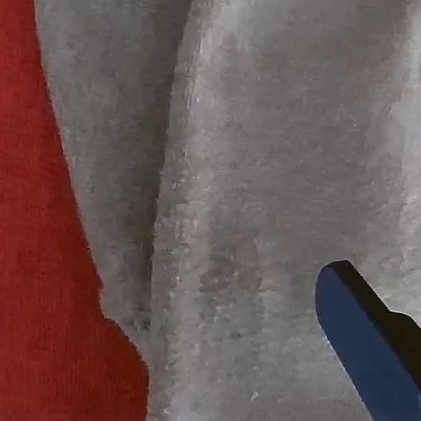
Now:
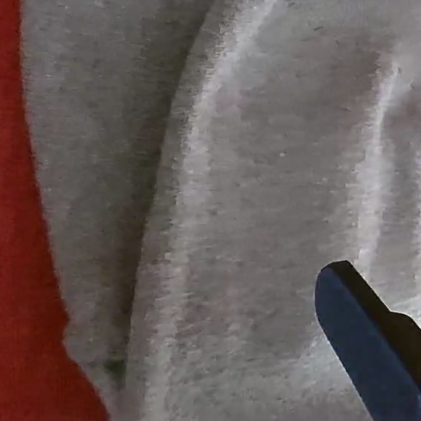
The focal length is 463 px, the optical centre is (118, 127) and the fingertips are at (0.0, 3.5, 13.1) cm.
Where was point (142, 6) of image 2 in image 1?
out of view
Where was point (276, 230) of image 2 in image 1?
[308, 177]
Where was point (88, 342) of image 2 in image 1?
[116, 299]
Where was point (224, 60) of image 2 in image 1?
[221, 12]
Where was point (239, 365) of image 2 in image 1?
[282, 322]
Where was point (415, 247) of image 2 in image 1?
out of view
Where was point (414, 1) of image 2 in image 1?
out of view
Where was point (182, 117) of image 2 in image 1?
[185, 73]
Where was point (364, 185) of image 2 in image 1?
[406, 126]
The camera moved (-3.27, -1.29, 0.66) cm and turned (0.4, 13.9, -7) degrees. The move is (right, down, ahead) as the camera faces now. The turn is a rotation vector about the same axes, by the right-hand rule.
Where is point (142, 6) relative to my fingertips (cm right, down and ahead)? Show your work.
Match in image 1: out of view, so can't triangulate
Depth by eye ≈ 16.3 cm
Right of the camera ≈ 0.9 cm
Down from the camera ≈ -4.4 cm
Offset = (right, down, depth) - fingertips = (0.9, -4.4, 16.3) - (0.0, 3.5, 13.1) = (0.9, -7.9, 3.2) cm
If I closed now, would that point be between the fingertips? no
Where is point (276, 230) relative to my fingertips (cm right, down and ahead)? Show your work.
Match in image 1: (308, 177)
Lens distortion: large, but it mostly cancels out here
Without the rotation = (308, 177) rotated by (-0.4, -13.9, 7) degrees = (180, 192)
Shift in x = 180 - 276 = -96 px
Pixels from centre = 180 - 118 = 62 px
Depth = (focal length × move right - pixels from centre × move ahead) / shift = (463 × (-3.27) - 62 × 0.66) / (-96) = (-1514.01 - 40.92) / (-96) = -1554.93 / (-96) = 16.2 cm
Right of the camera ≈ 5.8 cm
Down from the camera ≈ 3.8 cm
Offset = (right, down, depth) - fingertips = (5.8, 3.8, 16.2) - (0.0, 3.5, 13.1) = (5.8, 0.3, 3.1) cm
If I closed now, would that point be between the fingertips? no
